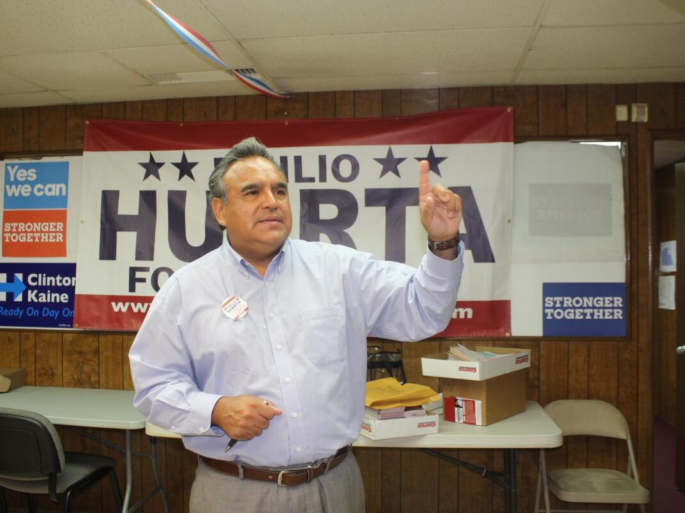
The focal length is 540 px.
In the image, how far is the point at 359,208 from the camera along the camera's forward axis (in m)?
3.35

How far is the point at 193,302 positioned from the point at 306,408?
0.44 meters

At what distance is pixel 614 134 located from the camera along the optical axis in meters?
3.28

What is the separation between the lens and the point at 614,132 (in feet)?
10.8

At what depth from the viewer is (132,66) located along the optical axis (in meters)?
2.94

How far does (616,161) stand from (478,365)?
5.41ft

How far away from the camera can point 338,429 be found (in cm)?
150

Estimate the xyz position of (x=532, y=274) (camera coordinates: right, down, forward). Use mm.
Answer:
(1150, 107, 3275)

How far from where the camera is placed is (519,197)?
330 centimetres

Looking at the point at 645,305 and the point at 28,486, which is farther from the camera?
the point at 645,305

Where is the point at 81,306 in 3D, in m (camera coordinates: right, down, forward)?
(-1.72, 0.33, 3.48)

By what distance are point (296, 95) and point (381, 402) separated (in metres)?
2.02

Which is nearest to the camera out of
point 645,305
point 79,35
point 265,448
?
point 265,448

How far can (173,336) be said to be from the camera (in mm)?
1504

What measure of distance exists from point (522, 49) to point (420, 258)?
1282 mm

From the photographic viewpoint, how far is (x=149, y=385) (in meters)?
1.46

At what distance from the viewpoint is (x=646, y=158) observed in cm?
325

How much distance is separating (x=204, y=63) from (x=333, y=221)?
1.18 m

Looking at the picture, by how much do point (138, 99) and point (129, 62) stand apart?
654 mm

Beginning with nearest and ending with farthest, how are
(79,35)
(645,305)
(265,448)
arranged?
(265,448) < (79,35) < (645,305)

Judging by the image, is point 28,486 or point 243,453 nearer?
point 243,453

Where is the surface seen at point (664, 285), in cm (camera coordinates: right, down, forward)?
(336, 31, 569)
